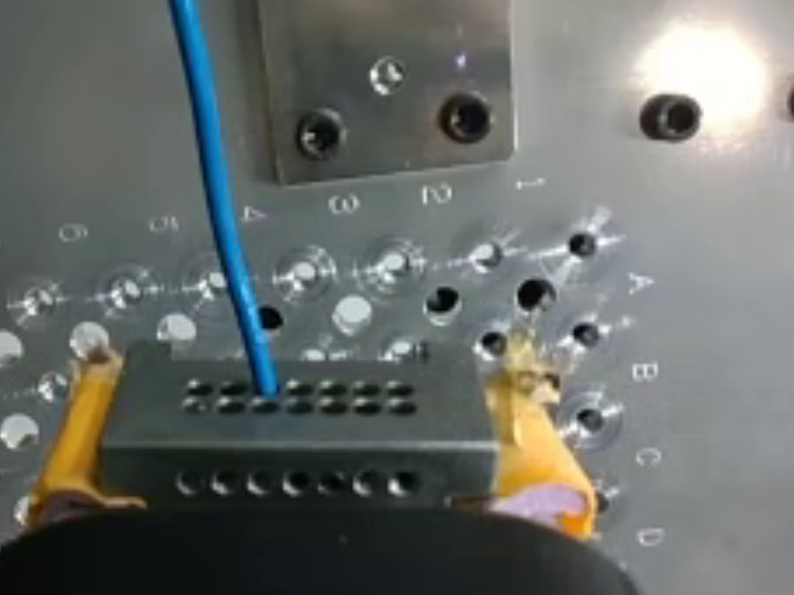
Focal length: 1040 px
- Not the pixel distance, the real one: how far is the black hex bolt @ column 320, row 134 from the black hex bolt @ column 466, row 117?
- ~0.030 meters
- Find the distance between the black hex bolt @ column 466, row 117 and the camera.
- ~0.215 meters
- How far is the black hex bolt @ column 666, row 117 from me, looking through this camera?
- ~0.219 meters
